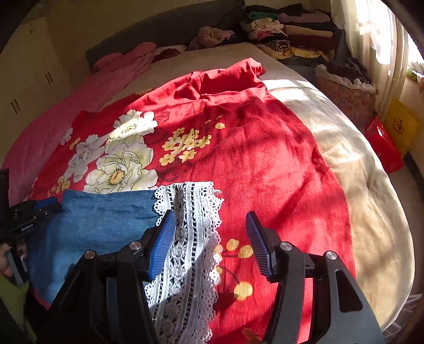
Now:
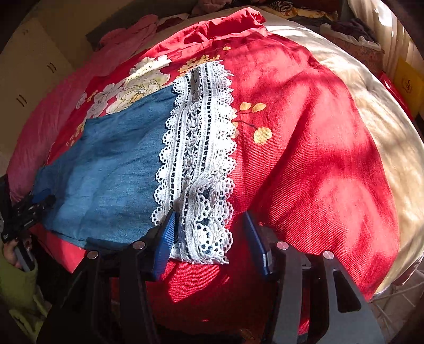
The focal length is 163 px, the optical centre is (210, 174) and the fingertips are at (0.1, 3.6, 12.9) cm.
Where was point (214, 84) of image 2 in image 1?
[200, 226]
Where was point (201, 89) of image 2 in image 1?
[185, 228]
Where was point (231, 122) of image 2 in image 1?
[216, 268]
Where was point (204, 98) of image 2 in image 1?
[188, 244]
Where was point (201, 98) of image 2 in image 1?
[186, 241]
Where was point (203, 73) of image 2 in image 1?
[188, 204]
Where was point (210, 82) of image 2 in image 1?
[195, 222]
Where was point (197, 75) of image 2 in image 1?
[181, 201]
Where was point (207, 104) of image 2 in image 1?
[190, 253]
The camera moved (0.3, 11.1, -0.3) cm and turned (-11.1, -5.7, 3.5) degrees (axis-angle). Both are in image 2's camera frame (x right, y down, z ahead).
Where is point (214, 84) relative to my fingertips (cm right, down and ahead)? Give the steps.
Same point in image 1: (200, 226)
Lens distortion: too large to triangulate
Depth ≈ 15.1 cm
Right of the camera ≈ 0.4 cm
Down from the camera ≈ -9.3 cm
From the fingertips = (right, down, depth) - fingertips = (0.4, -9.3, 15.1) - (0.1, 3.6, 12.9) = (0.3, -12.9, 2.2) cm
Between the fingers? no
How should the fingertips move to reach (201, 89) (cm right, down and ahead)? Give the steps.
Same point in image 1: (185, 228)
Lens distortion: too large to triangulate
Depth ≈ 15.4 cm
Right of the camera ≈ -1.0 cm
Down from the camera ≈ -8.9 cm
From the fingertips = (right, down, depth) - fingertips = (-1.0, -8.9, 15.4) - (0.1, 3.6, 12.9) = (-1.1, -12.5, 2.5) cm
Between the fingers? no
